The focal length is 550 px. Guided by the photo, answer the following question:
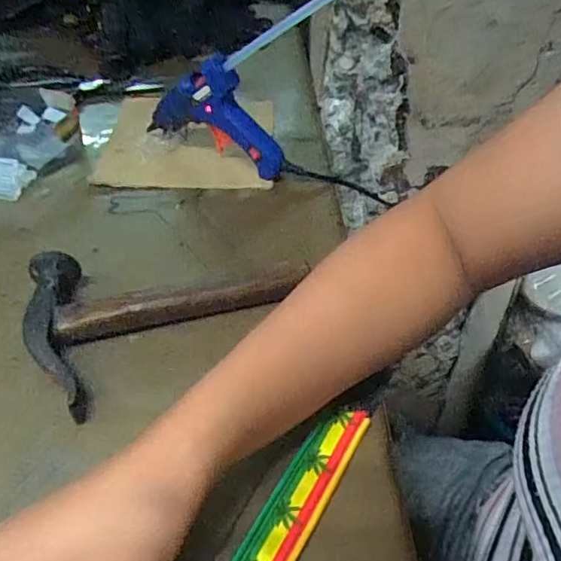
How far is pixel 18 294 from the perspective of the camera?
39.0 cm

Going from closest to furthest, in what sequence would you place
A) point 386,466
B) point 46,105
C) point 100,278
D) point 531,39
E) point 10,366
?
point 386,466, point 10,366, point 100,278, point 531,39, point 46,105

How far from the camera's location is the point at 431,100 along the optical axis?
495 mm

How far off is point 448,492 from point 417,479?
2.6cm

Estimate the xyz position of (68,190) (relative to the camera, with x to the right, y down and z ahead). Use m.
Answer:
(-0.184, -0.079, 0.481)

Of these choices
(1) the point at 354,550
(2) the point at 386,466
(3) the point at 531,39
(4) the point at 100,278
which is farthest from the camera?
(3) the point at 531,39

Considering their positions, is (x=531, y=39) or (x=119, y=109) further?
(x=119, y=109)

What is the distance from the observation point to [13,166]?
461mm

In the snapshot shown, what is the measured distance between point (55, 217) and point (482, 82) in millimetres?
383

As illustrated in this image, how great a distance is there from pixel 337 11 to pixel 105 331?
0.342m

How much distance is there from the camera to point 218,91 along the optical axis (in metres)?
0.467

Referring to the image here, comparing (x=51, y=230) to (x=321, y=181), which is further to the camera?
(x=321, y=181)

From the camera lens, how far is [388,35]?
1.508 feet

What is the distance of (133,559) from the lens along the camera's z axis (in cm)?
20.2

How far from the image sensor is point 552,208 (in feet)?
0.856

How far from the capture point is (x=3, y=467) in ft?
0.976

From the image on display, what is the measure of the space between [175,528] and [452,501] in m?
0.284

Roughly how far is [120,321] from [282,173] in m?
0.208

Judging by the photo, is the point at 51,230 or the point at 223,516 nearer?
the point at 223,516

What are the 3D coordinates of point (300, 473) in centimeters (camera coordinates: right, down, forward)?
(1.1, 10.1, 28.7)

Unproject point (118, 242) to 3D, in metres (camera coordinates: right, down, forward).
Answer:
(-0.126, -0.029, 0.428)

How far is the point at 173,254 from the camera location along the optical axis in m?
0.423

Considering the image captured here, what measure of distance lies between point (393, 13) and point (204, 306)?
29.2cm
